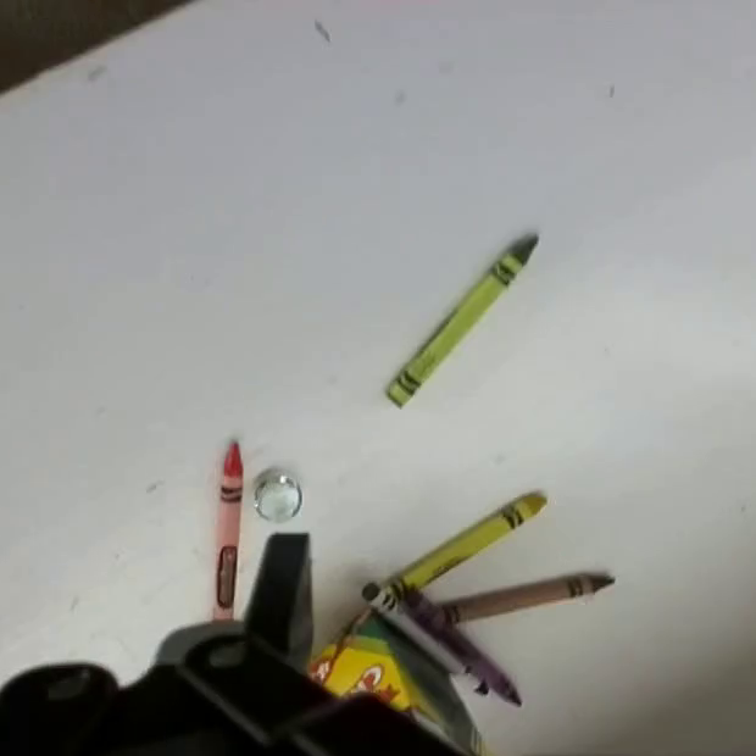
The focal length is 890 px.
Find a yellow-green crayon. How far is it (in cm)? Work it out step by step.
Pixel: (481, 296)
Opposite edges: (391, 400), (534, 236)
Apparent size = sqrt((534 - 391)**2 + (400 - 236)**2) = 218 px
Physical size ~ 9.0 cm
Distance from the camera = focal length * physical size / apparent size = 890 * 9.0 / 218 = 36.7 cm
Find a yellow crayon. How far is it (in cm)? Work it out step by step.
Pixel: (523, 507)
Opposite edges: (401, 586), (543, 495)
Apparent size = sqrt((543 - 401)**2 + (586 - 495)**2) = 169 px
Physical size ~ 7.5 cm
Distance from the camera = focal length * physical size / apparent size = 890 * 7.5 / 169 = 39.5 cm
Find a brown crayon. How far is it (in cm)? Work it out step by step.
Pixel: (512, 599)
Opposite edges: (445, 613), (611, 578)
Apparent size = sqrt((611 - 445)**2 + (613 - 578)**2) = 170 px
Physical size ~ 8.0 cm
Distance from the camera = focal length * physical size / apparent size = 890 * 8.0 / 170 = 41.9 cm
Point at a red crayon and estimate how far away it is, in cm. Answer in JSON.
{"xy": [231, 489], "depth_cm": 36.9}
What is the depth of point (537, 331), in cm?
38.1
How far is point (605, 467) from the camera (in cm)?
40.7
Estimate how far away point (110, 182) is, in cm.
33.2
